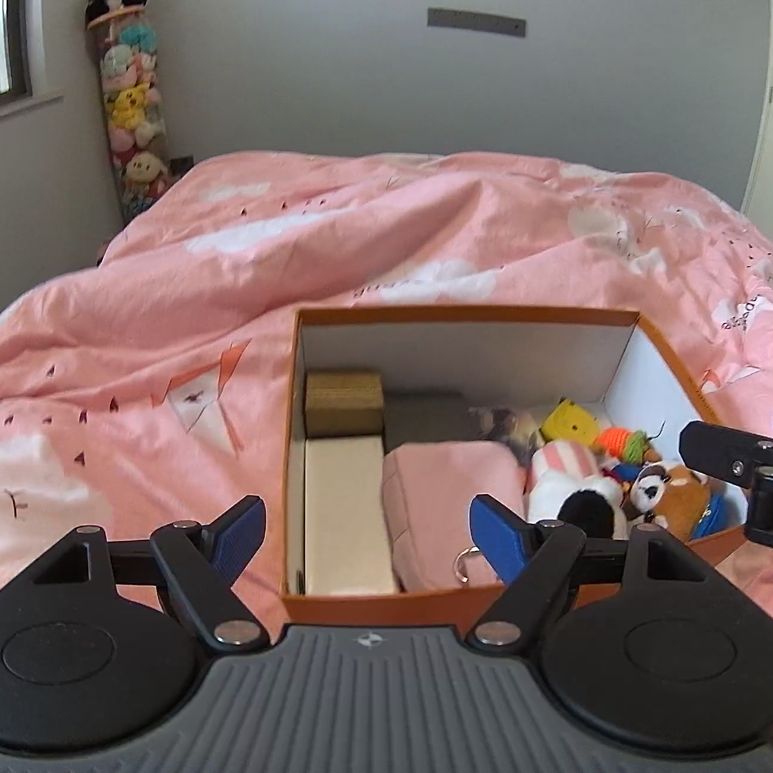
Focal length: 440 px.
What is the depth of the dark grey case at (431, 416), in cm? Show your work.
Physical span ~ 7.5 cm
Edges: (385, 423), (473, 411)
Span in pixels = sqrt((473 - 385)**2 + (423 - 411)**2) = 89 px
Distance from the camera = focal length * physical span / span in pixels = 440 * 7.5 / 89 = 37.1 cm
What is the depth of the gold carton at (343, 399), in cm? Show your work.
Physical span ~ 5.3 cm
Edges: (343, 370), (345, 436)
Span in pixels = sqrt((345 - 343)**2 + (436 - 370)**2) = 66 px
Distance from the camera = focal length * physical span / span in pixels = 440 * 5.3 / 66 = 35.3 cm
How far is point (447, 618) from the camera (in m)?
0.191
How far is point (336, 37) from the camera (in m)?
1.412
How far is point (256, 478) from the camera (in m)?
0.336
